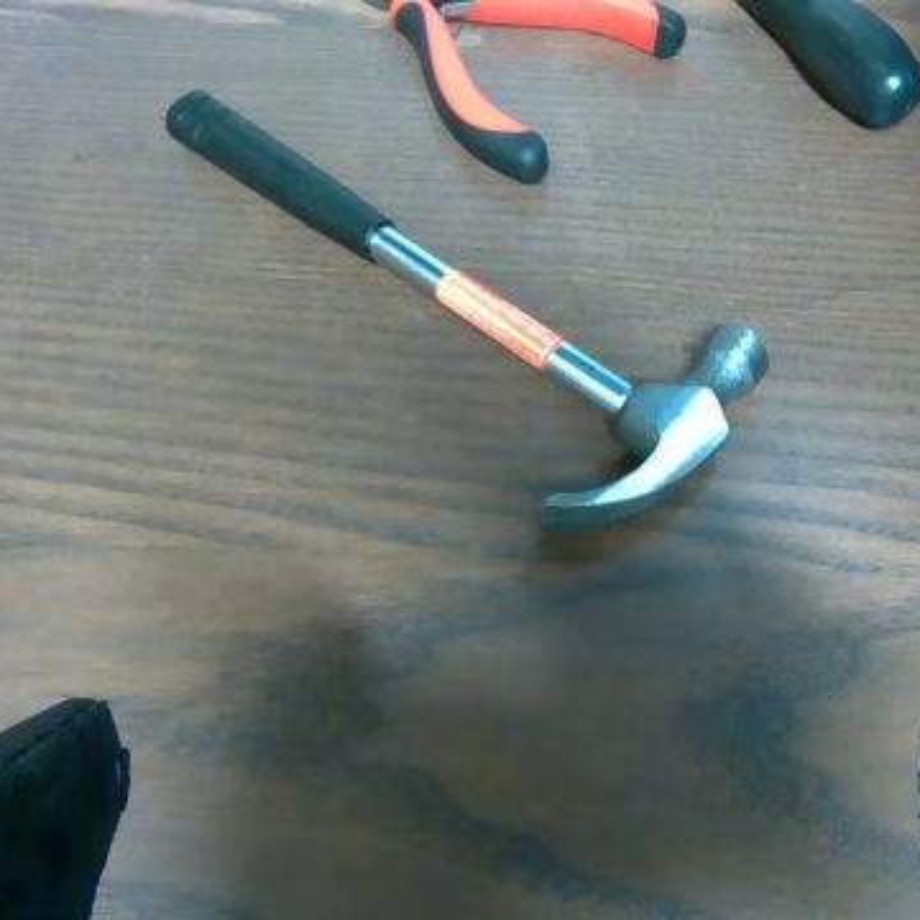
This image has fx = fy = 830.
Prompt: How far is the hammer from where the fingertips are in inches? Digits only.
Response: 4.0

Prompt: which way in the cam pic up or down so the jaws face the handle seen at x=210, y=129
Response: up

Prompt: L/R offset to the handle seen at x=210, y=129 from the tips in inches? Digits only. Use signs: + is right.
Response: -3.5

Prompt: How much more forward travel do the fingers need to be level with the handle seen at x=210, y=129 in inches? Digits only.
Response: 7.1

